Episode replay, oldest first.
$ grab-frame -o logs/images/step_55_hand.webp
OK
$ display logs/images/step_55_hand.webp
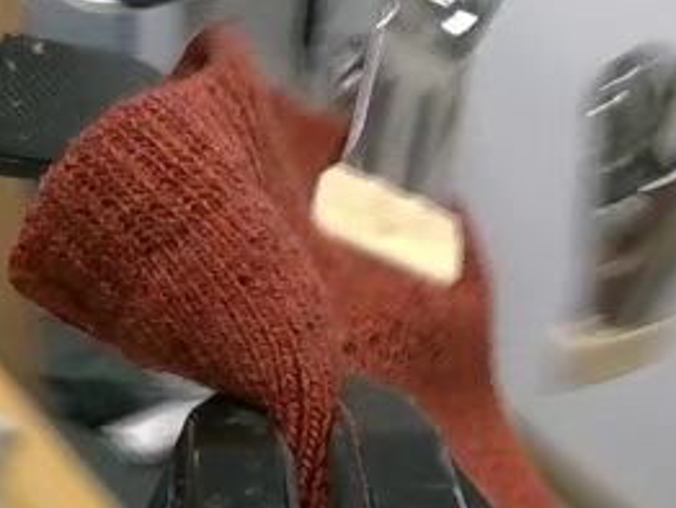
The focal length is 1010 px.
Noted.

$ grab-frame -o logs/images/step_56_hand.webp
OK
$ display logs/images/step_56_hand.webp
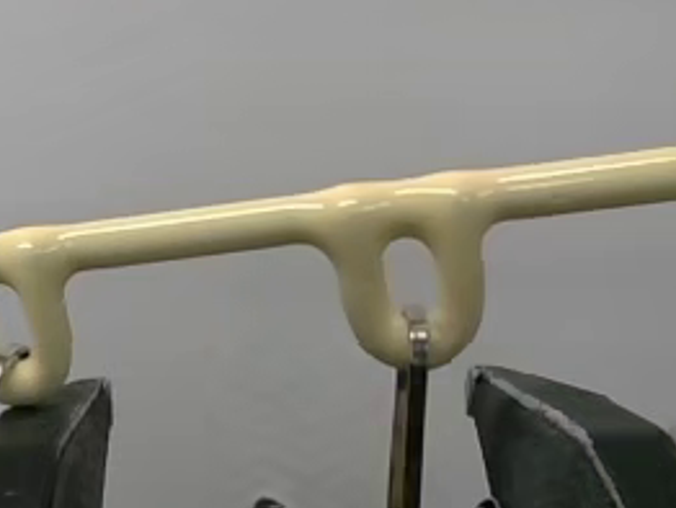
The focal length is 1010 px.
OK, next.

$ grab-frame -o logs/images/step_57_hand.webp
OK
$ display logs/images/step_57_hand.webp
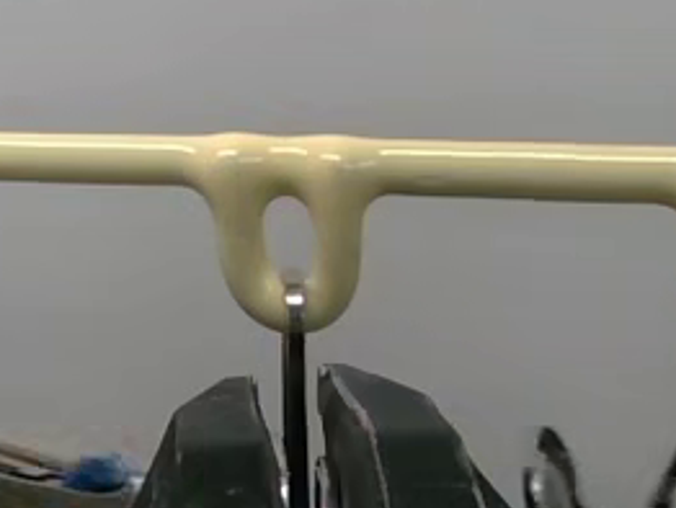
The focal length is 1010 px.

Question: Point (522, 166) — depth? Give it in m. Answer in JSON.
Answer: {"estimate_m": 0.121}

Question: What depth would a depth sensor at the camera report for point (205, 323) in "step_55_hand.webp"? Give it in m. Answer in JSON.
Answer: {"estimate_m": 0.088}

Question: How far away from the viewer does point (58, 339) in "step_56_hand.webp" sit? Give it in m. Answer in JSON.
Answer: {"estimate_m": 0.103}

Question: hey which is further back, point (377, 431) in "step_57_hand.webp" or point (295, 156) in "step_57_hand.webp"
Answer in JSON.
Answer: {"estimate": "point (295, 156) in \"step_57_hand.webp\""}

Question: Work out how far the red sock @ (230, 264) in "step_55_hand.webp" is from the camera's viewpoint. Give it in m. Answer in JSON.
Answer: {"estimate_m": 0.090}

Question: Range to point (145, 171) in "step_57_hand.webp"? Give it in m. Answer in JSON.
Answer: {"estimate_m": 0.127}

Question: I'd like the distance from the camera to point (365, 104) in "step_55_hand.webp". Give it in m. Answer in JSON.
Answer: {"estimate_m": 0.142}

